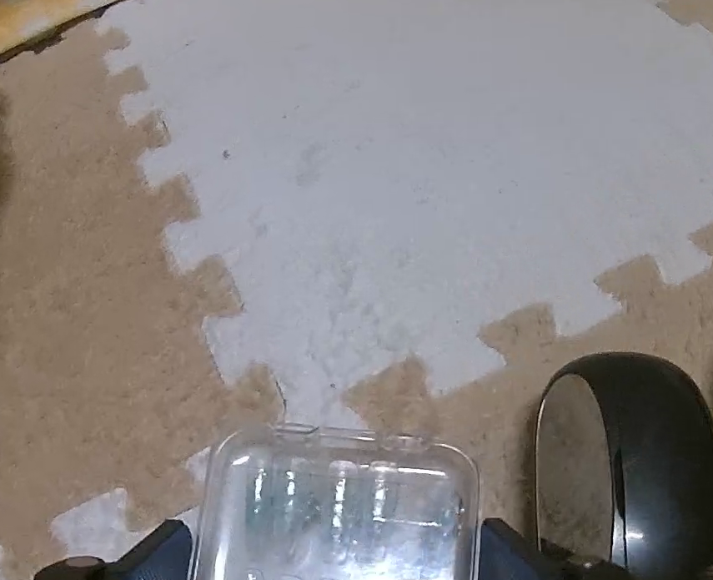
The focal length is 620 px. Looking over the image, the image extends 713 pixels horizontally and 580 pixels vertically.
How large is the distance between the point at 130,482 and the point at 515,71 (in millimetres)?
228

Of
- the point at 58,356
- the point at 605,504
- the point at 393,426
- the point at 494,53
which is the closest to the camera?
the point at 605,504

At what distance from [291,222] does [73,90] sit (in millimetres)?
156

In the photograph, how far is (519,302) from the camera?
0.644ft

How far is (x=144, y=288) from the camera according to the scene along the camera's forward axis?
0.685 ft

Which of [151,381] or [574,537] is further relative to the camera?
[151,381]

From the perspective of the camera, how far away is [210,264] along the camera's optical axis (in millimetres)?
212

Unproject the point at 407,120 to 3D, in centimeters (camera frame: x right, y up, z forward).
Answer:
(2.1, 6.9, 24.6)

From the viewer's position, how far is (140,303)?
20.6 centimetres

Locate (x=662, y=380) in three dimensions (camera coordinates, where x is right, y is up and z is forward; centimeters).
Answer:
(8.1, -2.1, 14.9)

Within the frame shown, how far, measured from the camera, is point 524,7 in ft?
0.96

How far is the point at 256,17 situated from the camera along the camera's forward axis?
0.30 meters

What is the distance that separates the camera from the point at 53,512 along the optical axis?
0.542ft

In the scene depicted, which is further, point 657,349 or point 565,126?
point 565,126

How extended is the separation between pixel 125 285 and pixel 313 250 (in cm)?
6.8

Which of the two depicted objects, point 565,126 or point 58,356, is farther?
point 565,126

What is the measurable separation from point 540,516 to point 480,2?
0.26m

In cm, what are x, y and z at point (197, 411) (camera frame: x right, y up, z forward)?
(-4.8, -3.6, 18.2)

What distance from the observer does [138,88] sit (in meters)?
0.28

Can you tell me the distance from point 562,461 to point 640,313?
0.235ft

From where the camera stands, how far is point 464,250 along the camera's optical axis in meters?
0.21

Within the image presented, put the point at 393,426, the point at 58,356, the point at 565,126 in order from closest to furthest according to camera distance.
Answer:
the point at 393,426 → the point at 58,356 → the point at 565,126
